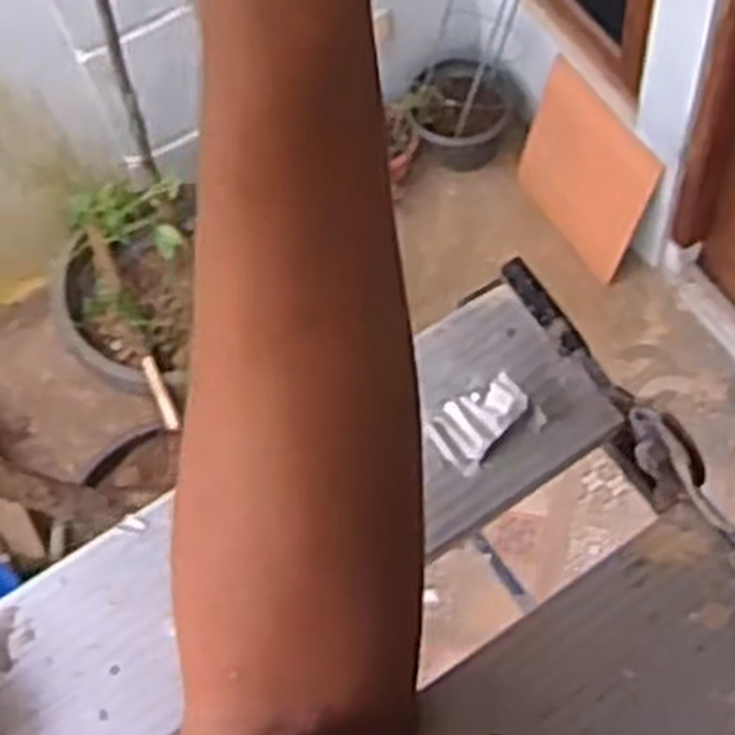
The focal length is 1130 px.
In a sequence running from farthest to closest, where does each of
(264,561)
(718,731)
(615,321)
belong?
(615,321) → (718,731) → (264,561)

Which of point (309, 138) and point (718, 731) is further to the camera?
point (718, 731)

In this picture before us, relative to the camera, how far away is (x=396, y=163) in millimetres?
2824

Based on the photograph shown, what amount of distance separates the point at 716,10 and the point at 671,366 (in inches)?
35.87

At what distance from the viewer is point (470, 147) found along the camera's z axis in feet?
9.511

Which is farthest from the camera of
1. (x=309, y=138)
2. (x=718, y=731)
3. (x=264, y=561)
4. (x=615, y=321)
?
(x=615, y=321)

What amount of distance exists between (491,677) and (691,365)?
239.0 centimetres

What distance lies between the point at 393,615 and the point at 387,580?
0.016 meters

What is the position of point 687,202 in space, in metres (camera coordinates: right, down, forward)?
(0.724, -0.369, 2.511)

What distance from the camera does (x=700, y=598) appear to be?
1.307 feet

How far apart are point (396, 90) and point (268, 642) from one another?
8.709 feet

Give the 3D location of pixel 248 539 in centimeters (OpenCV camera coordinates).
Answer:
(-3.2, 4.7, 30.9)

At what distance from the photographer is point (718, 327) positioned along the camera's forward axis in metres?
2.699

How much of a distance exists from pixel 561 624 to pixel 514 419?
3.21 inches

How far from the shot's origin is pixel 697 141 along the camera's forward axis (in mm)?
2351

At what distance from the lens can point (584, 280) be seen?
2735 mm

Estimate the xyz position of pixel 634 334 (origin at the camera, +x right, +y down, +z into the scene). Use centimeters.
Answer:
(65.4, -7.8, 271.0)

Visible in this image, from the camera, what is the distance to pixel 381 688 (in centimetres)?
35.4

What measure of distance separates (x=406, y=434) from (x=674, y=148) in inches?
87.46

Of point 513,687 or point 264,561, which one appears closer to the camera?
point 264,561

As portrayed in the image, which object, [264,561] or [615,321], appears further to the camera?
[615,321]

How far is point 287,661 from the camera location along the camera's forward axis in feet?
1.082

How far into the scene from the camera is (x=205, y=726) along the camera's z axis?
341mm
